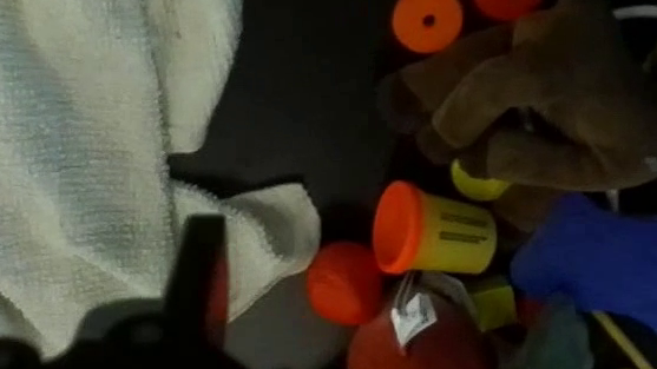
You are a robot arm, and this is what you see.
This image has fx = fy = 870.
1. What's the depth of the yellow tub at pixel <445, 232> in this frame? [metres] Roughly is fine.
Maybe 0.45 m.
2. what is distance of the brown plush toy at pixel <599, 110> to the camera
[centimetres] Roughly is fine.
It's 39 cm away.
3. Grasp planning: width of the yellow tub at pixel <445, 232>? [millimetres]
I'd put it at 40 mm.
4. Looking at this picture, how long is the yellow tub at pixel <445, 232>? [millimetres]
Around 66 mm, longest side.
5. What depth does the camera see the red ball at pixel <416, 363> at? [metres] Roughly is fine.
Maybe 0.46 m.
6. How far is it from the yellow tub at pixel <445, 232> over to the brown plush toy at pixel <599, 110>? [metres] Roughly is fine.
Best guess: 0.11 m.
